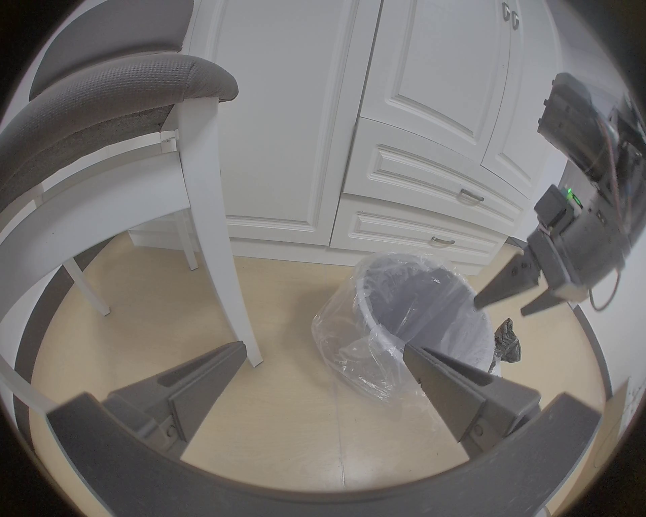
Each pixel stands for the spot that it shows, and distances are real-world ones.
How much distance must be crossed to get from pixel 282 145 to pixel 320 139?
0.285 feet

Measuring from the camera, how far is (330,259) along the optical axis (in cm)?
58.9

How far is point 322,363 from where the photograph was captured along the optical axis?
0.35 metres

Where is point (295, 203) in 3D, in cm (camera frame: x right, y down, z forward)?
(-7.1, -14.6, 44.7)

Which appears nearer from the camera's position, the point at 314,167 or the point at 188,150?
the point at 188,150

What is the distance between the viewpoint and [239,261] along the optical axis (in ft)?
1.80

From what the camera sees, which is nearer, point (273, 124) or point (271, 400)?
point (271, 400)

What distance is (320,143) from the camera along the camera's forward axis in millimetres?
351

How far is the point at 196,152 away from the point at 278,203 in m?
0.37

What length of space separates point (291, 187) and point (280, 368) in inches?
16.67

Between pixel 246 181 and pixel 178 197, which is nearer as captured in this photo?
pixel 178 197

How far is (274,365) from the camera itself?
0.33 m

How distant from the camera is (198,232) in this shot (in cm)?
11.4

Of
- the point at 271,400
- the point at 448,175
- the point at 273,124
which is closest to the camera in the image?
the point at 271,400

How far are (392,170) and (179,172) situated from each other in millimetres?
430

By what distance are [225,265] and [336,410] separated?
0.34 meters

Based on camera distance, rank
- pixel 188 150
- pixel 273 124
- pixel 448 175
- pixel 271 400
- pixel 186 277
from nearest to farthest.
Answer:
pixel 188 150 < pixel 271 400 < pixel 273 124 < pixel 448 175 < pixel 186 277

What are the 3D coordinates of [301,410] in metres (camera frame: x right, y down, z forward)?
(-0.041, 0.293, 0.272)

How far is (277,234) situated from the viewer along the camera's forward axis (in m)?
0.51

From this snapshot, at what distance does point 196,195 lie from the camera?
9.8 cm

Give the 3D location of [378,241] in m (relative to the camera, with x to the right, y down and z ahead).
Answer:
(0.176, -0.056, 0.540)

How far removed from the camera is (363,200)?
1.463 feet

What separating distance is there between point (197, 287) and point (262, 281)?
0.20m
